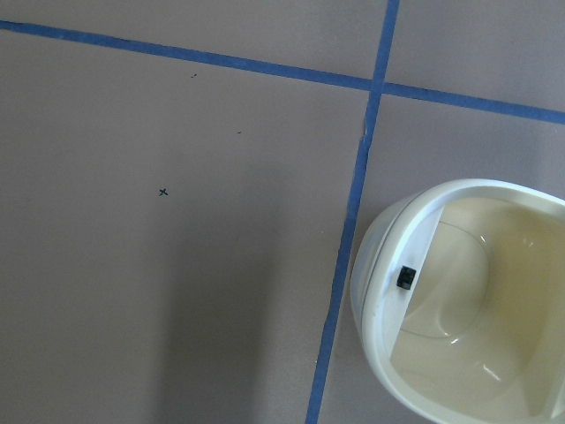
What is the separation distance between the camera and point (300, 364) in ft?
1.17

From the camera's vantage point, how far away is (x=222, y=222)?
36.1 cm

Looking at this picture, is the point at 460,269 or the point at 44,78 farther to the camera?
the point at 44,78

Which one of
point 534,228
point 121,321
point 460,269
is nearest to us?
point 534,228

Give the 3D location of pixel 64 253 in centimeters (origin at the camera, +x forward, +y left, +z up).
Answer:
(36.9, 19.9, -3.9)

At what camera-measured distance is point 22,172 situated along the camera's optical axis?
1.222 ft

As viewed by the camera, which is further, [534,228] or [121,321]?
[121,321]

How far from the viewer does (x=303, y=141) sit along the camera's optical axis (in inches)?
14.10

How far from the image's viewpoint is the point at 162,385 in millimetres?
362

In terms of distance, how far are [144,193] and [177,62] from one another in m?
0.12

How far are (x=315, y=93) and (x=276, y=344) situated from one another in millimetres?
223

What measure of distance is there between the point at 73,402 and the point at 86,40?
0.33 metres

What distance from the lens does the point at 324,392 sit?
354 millimetres

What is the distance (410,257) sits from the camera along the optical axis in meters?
0.22

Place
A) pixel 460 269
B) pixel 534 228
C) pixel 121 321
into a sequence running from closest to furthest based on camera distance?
pixel 534 228 → pixel 460 269 → pixel 121 321

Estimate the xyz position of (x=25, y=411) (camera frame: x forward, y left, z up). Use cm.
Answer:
(36.9, 23.5, -18.2)

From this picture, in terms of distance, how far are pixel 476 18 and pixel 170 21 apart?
10.56 inches

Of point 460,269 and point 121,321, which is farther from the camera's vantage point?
point 121,321

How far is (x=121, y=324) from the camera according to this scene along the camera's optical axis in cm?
36.5

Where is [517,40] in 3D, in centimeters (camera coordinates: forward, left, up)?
(34.9, -20.1, 14.6)

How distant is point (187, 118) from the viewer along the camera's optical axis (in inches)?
14.34

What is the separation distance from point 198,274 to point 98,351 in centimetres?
11.4

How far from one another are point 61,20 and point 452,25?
0.35m
